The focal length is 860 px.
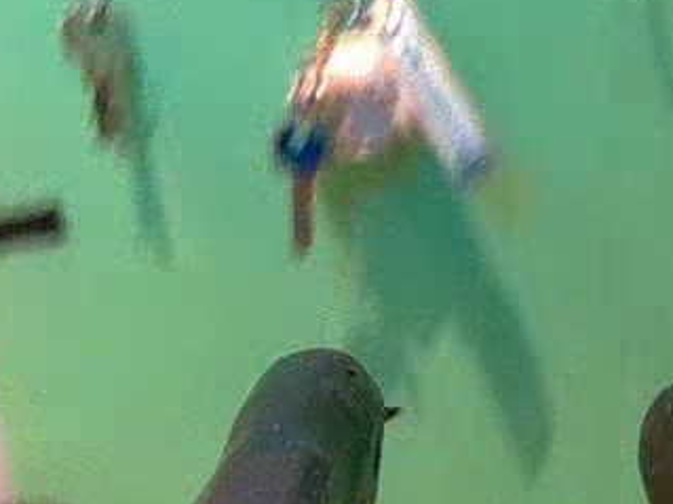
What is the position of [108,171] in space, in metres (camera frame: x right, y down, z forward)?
(-0.084, -0.029, 0.337)

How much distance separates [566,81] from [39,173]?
0.660 feet

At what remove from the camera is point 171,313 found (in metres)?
0.346

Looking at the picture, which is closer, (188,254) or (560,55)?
(560,55)

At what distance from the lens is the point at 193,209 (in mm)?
330

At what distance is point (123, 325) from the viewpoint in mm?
355

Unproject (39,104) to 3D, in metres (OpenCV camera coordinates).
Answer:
(-0.108, -0.053, 0.338)

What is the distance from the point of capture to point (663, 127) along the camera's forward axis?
270 millimetres

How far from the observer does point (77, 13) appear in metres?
0.322

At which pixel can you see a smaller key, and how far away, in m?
(93, 34), 0.322 m

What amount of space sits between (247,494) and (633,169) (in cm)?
23.7

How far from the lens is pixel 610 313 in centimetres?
29.1

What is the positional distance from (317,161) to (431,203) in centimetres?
4.2

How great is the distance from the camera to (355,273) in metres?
0.317

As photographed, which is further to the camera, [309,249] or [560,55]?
[309,249]

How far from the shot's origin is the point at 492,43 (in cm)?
28.0

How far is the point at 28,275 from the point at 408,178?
0.538 ft
